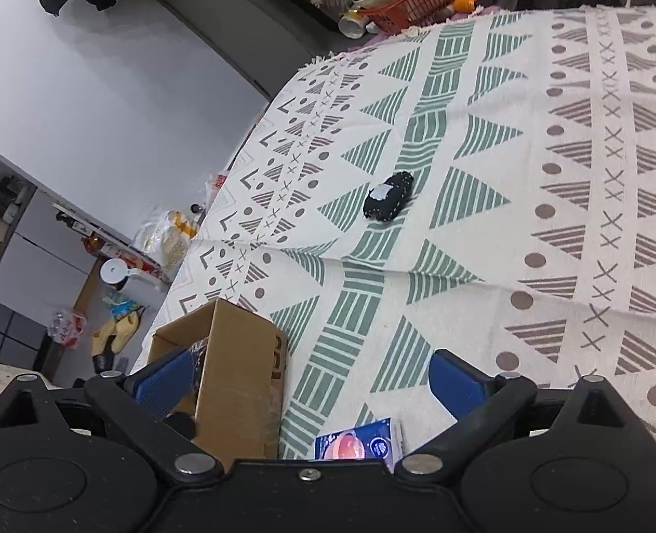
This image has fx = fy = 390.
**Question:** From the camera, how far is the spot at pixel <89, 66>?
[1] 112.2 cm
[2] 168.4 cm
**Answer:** [1]

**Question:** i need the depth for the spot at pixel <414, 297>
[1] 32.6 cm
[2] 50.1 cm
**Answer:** [1]

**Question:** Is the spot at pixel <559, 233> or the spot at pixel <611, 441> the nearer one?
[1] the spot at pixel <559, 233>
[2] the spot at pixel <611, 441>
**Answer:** [2]

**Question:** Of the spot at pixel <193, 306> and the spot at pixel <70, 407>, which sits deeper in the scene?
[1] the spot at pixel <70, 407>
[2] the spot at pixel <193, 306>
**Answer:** [2]

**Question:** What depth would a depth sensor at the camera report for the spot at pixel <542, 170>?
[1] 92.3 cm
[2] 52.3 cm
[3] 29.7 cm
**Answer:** [3]

